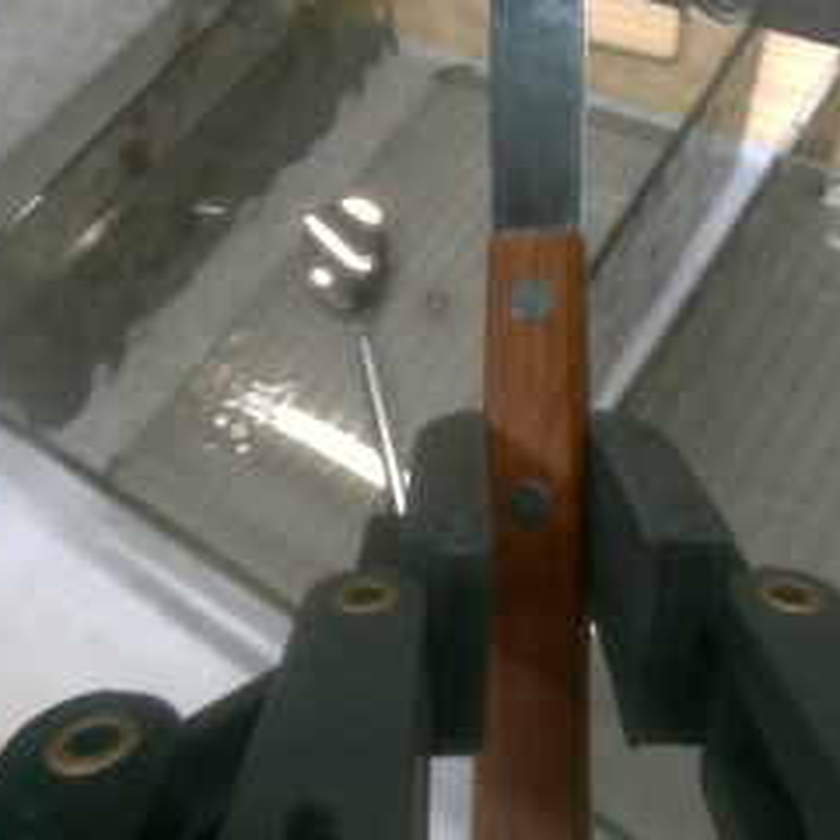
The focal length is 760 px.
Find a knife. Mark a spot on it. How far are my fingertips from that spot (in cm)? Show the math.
Where the fingertips would meet: at (528, 464), depth ≈ 11.2 cm
Knife: at (533, 796), depth ≈ 8.0 cm
Forward = object depth - fingertip depth = 8.0 - 11.2 = -3.2 cm
Right of the fingertips ≈ -0.2 cm
Down from the fingertips ≈ 3.3 cm
Straight-line distance = √(forward² + right² + down²) = √((-3.2)² + (-0.2)² + 3.3²) = 4.6 cm
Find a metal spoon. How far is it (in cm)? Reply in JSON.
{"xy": [341, 229], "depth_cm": 30.1}
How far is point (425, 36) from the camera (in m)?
0.360
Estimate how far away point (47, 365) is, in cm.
25.0
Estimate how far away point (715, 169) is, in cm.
28.7
